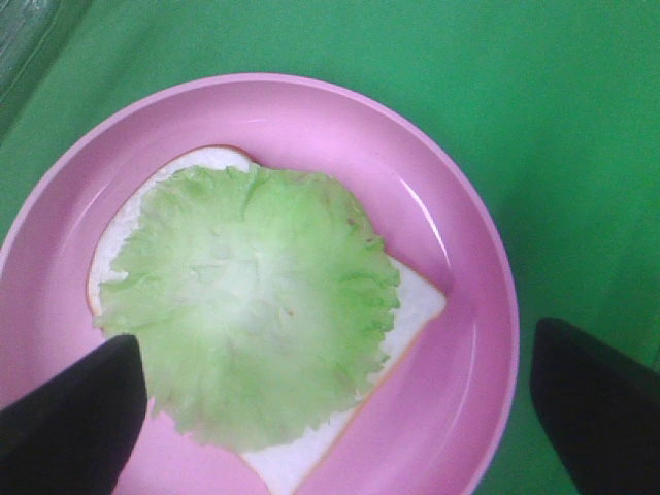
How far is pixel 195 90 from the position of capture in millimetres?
220

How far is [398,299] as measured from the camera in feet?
0.717

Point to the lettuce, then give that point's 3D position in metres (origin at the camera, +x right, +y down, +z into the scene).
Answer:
(252, 309), at (-0.032, 0.033, 0.213)

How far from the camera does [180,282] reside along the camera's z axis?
21.3 cm

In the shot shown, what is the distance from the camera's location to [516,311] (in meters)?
0.211

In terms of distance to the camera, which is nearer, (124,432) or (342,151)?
(124,432)

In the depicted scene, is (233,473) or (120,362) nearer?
(120,362)

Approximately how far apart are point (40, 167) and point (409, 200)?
0.170 metres

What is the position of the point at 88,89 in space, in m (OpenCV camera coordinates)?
(-0.114, -0.066, 0.246)

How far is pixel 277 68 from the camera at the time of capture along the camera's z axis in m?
0.255

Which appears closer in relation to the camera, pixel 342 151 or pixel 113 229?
pixel 113 229

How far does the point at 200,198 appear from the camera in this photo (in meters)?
0.219

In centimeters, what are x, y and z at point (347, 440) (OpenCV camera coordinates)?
(0.7, 9.4, 23.0)

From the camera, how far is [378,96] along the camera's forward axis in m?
0.257

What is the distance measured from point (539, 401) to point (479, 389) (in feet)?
0.352

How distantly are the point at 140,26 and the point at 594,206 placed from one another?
0.784ft

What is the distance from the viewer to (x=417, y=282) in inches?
8.80

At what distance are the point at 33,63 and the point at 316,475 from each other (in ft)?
0.751
